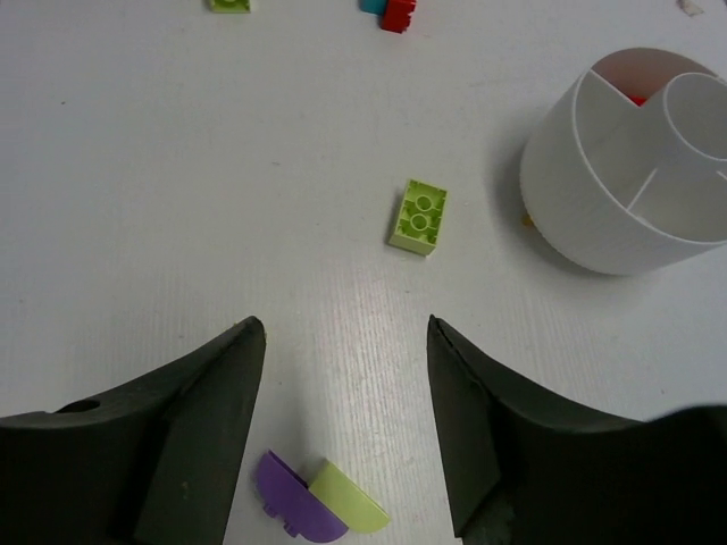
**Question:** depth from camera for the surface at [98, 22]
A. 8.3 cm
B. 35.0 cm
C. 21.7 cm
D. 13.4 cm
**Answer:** B

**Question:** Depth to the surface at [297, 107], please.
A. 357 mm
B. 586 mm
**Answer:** A

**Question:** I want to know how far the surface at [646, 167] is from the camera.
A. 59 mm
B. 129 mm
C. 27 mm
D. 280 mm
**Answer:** D

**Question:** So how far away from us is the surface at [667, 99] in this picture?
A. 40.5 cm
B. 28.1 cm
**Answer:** B

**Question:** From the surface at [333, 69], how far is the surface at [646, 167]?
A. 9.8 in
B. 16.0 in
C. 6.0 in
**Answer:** A

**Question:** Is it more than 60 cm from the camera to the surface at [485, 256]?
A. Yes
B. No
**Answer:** B

